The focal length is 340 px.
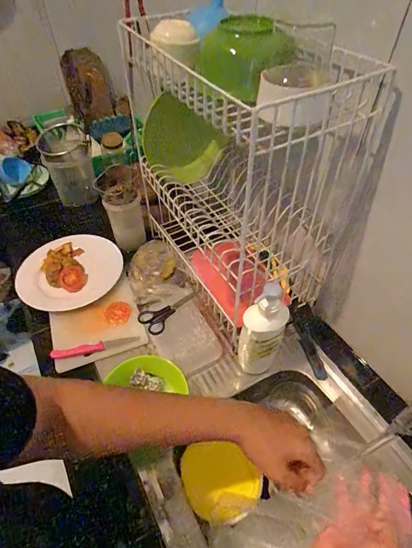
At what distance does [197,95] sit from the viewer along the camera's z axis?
1.504 ft

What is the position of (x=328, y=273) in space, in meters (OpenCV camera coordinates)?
(0.256, -0.001, 0.705)

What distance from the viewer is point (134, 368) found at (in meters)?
0.644

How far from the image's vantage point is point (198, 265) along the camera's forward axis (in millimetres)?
850

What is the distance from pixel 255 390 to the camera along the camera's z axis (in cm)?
68.4

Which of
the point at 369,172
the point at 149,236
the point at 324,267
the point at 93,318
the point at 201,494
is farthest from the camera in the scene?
the point at 149,236

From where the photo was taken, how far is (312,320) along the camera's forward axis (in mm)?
749

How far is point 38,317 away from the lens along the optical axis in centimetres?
78.1

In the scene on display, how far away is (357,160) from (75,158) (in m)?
0.806

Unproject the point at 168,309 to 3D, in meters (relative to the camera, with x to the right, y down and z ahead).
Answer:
(-0.079, 0.076, 0.719)

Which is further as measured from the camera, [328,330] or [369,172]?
[328,330]

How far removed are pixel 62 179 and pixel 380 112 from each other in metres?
0.924

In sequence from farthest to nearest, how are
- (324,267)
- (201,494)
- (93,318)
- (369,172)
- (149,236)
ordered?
(149,236) → (93,318) → (324,267) → (201,494) → (369,172)

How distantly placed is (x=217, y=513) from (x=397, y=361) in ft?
1.498

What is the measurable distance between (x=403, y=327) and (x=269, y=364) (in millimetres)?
292

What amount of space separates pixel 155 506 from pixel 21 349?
0.457 meters

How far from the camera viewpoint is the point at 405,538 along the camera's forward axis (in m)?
0.392

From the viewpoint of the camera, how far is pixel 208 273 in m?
0.846

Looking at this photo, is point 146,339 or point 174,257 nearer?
point 146,339

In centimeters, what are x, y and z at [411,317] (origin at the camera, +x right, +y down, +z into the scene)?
(42.9, 9.1, 70.7)

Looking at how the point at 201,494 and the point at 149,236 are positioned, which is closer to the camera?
the point at 201,494

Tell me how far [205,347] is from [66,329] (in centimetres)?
33.1

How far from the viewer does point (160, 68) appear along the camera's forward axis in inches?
20.60
